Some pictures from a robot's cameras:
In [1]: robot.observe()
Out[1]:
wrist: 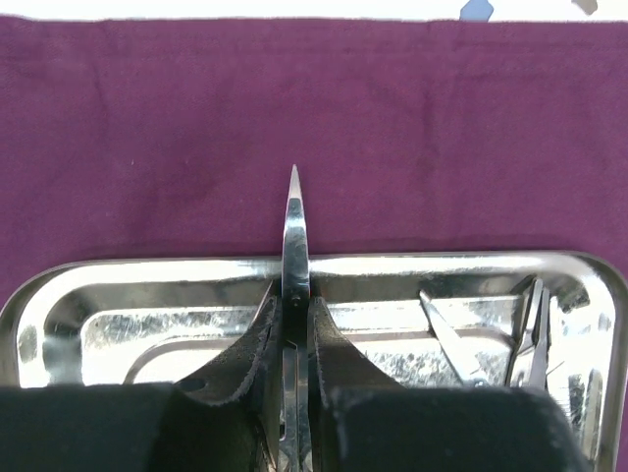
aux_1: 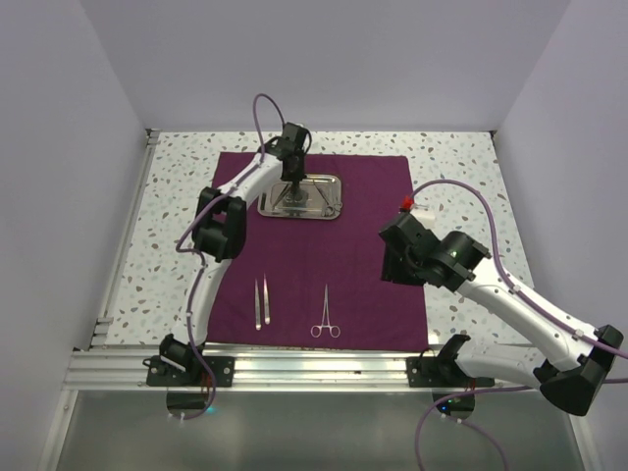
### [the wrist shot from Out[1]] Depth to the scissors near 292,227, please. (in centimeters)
13.5 centimeters

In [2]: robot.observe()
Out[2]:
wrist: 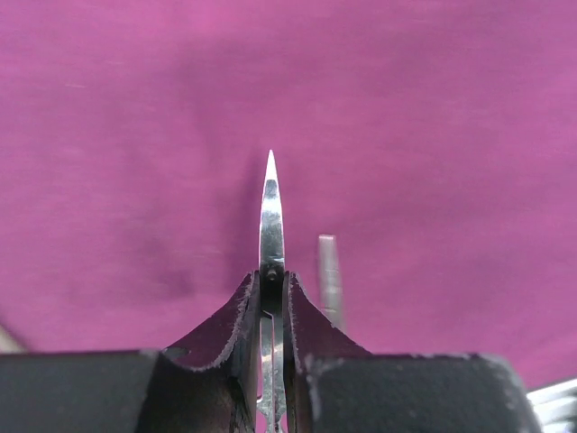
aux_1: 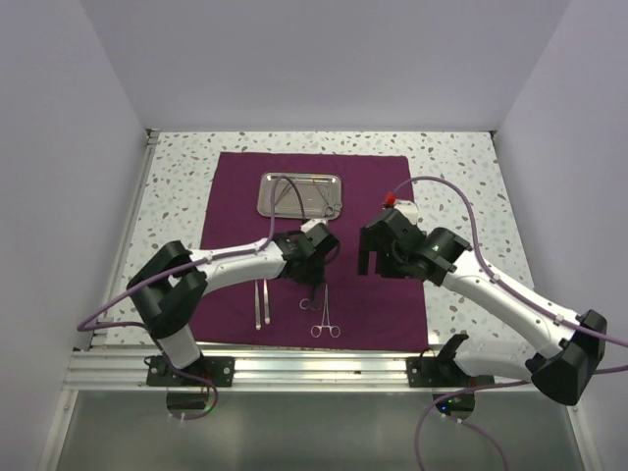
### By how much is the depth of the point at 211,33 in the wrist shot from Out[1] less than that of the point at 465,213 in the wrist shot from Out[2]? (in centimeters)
5.2 centimeters

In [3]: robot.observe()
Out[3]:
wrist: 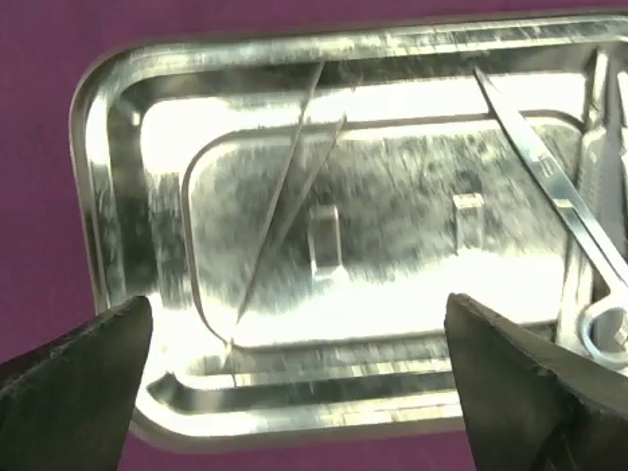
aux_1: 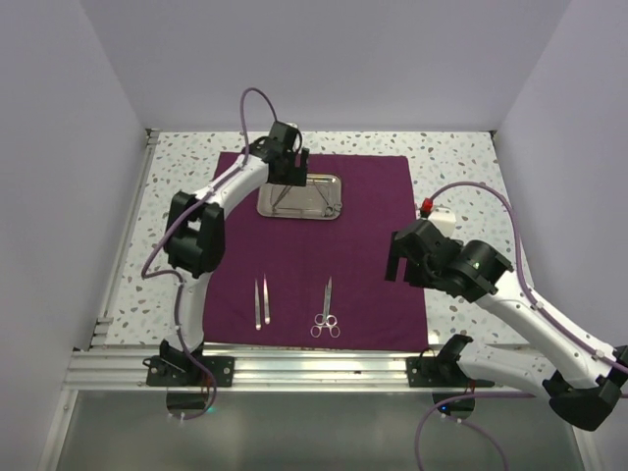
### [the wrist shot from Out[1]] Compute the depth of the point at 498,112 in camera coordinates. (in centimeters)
14.4 centimeters

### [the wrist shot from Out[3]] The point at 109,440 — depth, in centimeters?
11.9 centimeters

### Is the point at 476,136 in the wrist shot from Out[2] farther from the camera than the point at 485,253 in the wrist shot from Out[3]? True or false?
false

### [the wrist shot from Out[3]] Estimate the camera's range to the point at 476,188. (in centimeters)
21.1 centimeters

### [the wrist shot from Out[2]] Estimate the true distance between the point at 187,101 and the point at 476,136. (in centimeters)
13.1 centimeters

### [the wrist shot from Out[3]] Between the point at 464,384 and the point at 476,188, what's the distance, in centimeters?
10.1 centimeters

